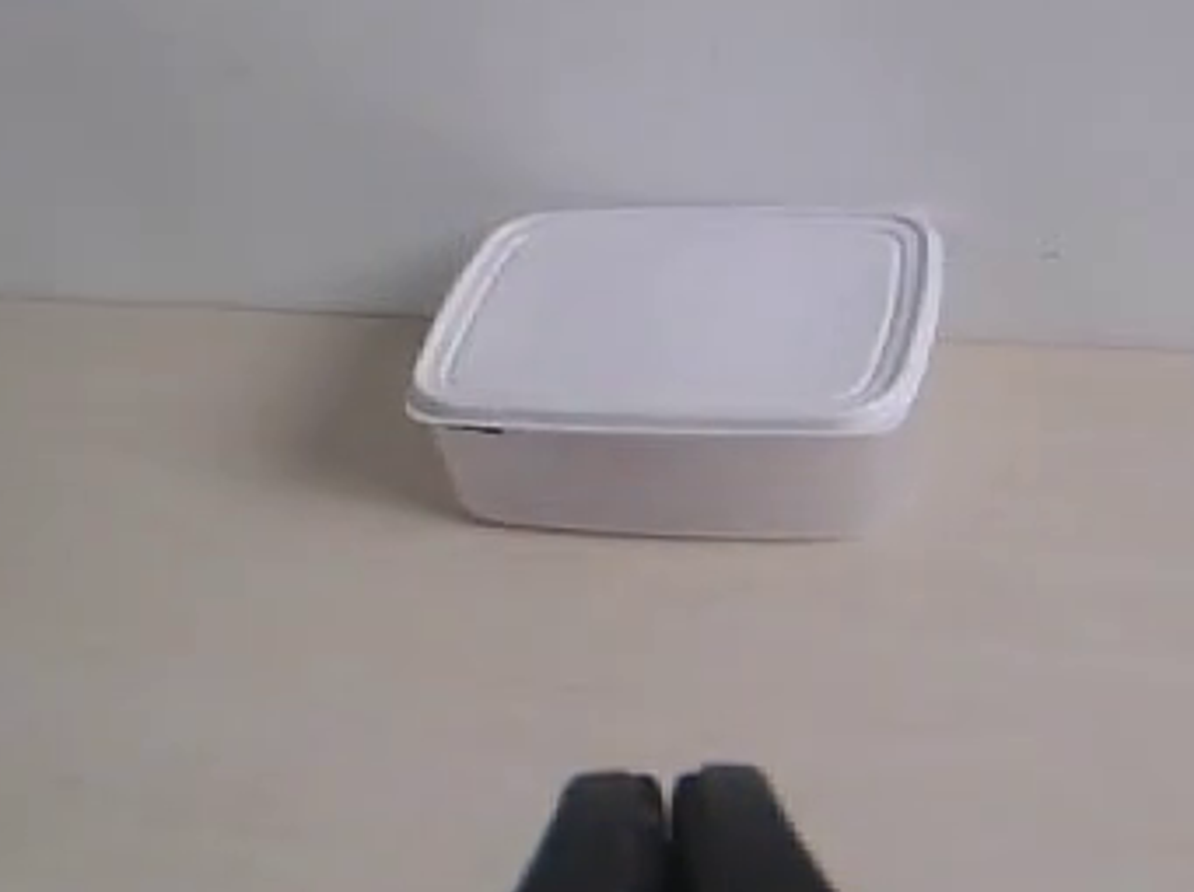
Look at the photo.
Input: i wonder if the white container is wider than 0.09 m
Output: yes
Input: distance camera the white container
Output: Looks like 0.631 m.
